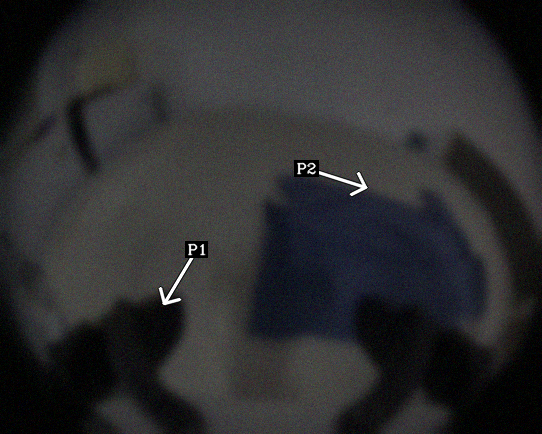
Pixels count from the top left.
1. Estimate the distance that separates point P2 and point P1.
around 43.0 centimetres
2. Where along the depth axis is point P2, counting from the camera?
around 35.5 centimetres
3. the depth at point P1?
around 6.3 centimetres
